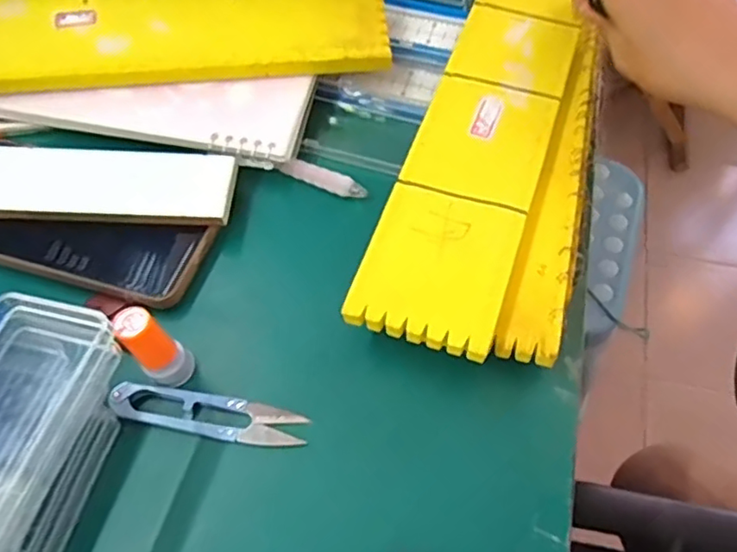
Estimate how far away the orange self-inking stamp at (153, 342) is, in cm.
30.2
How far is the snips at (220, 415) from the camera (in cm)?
31.2
